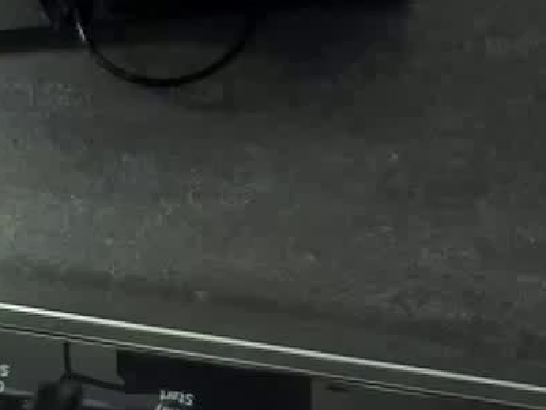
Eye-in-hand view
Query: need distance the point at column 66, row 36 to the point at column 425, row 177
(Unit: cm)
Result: 44.8 cm
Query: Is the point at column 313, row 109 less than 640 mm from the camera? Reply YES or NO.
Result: NO
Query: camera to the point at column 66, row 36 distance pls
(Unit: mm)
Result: 1171 mm
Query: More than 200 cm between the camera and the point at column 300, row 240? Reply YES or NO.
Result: NO
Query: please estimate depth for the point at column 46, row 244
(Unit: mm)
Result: 1155 mm
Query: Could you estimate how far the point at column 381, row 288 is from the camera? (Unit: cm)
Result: 116.9 cm
